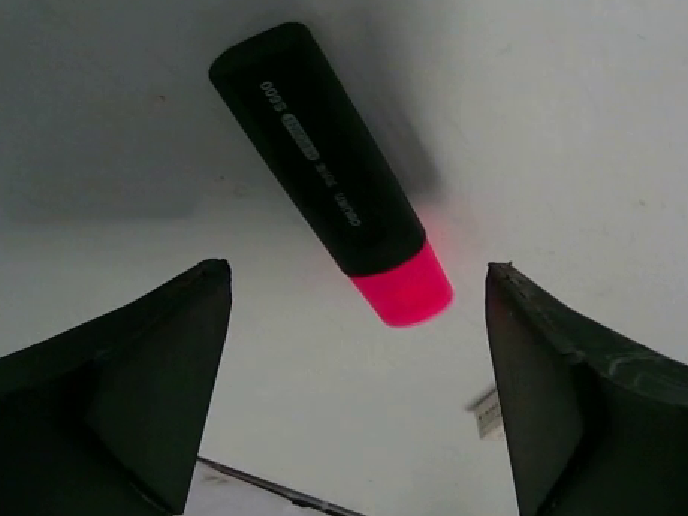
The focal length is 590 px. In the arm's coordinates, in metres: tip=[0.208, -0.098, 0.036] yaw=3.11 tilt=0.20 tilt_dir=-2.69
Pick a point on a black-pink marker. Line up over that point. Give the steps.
Black-pink marker: at (275, 81)
Going straight down, the gripper lands at: (348, 240)
Error right in the image ≈ -0.014 m
Error up in the image ≈ 0.049 m
Image right, in the arm's axes = (cos(yaw), sin(yaw)) = (cos(3.11), sin(3.11)) = (-1.000, 0.032)
Image up, in the arm's axes = (-sin(yaw), cos(yaw)) = (-0.032, -1.000)
Move = error right × image right + error up × image up = -0.014 × (-1.000, 0.032) + 0.049 × (-0.032, -1.000) = (0.012, -0.049) m
Target = tip + move = (0.208, -0.098) + (0.012, -0.049) = (0.220, -0.147) m
Distance to move = √(0.012² + (-0.049)²) = 0.050 m
Already lined up (within 0.02 m)? 0.050 ≥ 0.02, so no
